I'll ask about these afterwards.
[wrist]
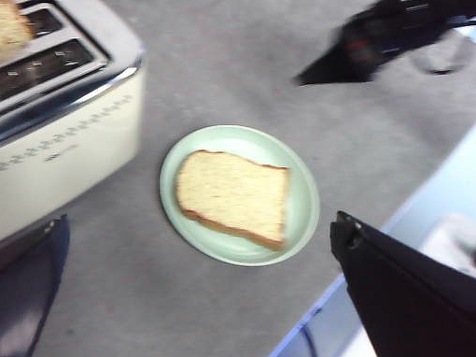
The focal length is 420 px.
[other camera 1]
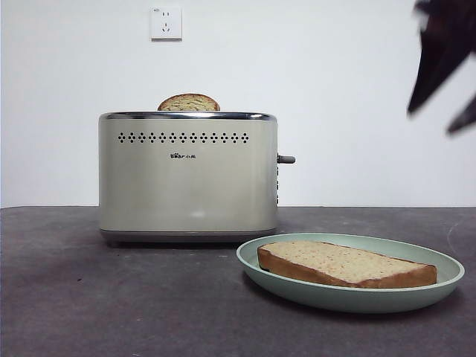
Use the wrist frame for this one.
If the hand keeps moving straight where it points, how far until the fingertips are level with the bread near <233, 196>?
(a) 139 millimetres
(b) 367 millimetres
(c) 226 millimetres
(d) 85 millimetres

b

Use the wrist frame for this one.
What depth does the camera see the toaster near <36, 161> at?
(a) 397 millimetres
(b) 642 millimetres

a

